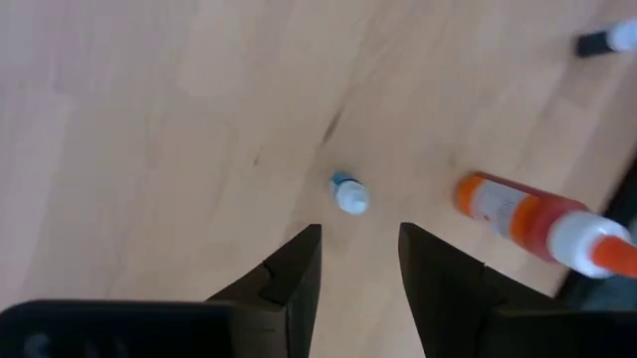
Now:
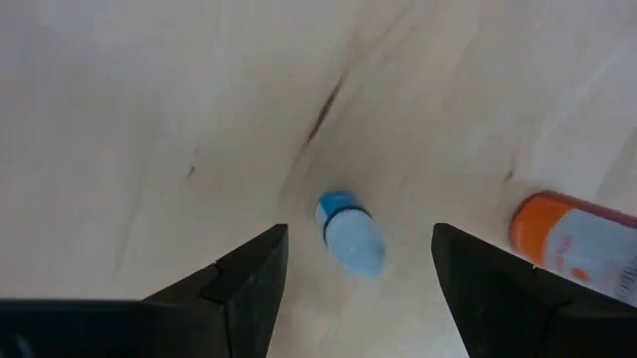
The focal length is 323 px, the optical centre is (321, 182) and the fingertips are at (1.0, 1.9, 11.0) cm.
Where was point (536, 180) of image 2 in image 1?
[471, 163]
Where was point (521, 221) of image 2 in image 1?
[459, 190]
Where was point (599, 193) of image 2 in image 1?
[516, 170]
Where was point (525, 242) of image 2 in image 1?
[462, 203]
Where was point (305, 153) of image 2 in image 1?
[322, 149]
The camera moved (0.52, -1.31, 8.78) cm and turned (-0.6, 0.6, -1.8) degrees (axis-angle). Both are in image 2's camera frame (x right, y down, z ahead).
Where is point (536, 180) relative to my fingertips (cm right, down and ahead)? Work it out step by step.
Same point in image 1: (471, 163)
Lens distortion: small
Corrected for the turn = (471, 163) rotated by (0.6, -0.6, 1.8) degrees = (468, 164)
Shift in x = 468 - 536 = -68 px
Pixels from centre = 468 - 321 = 147 px
Depth = (focal length * move right - pixels from centre * move ahead) / shift = (323 * 0.52 - 147 * 8.78) / (-68) = (167.96 - 1290.66) / (-68) = -1122.7 / (-68) = 16.5 cm
Right of the camera ≈ 11.2 cm
Down from the camera ≈ -0.1 cm
From the fingertips = (right, down, depth) - fingertips = (11.2, -0.1, 16.5) - (1.0, 1.9, 11.0) = (10.2, -2.0, 5.5) cm
Between the fingers? no
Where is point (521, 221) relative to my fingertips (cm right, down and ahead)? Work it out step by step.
Same point in image 1: (459, 190)
Lens distortion: small
Corrected for the turn = (459, 190) rotated by (0.6, -0.6, 1.8) degrees = (455, 191)
Shift in x = 455 - 521 = -66 px
Pixels from centre = 455 - 321 = 134 px
Depth = (focal length * move right - pixels from centre * move ahead) / shift = (323 * 0.52 - 134 * 8.78) / (-66) = (167.96 - 1176.52) / (-66) = -1008.56 / (-66) = 15.3 cm
Right of the camera = (x - centre x) * depth / focal length = (521 - 321) * 15.3 / 323 = 9.5 cm
Down from the camera = (y - centre y) * depth / focal length = (221 - 182) * 15.3 / 323 = 1.8 cm
From the fingertips = (right, down, depth) - fingertips = (9.5, 1.8, 15.3) - (1.0, 1.9, 11.0) = (8.5, -0.1, 4.3) cm
Between the fingers? no
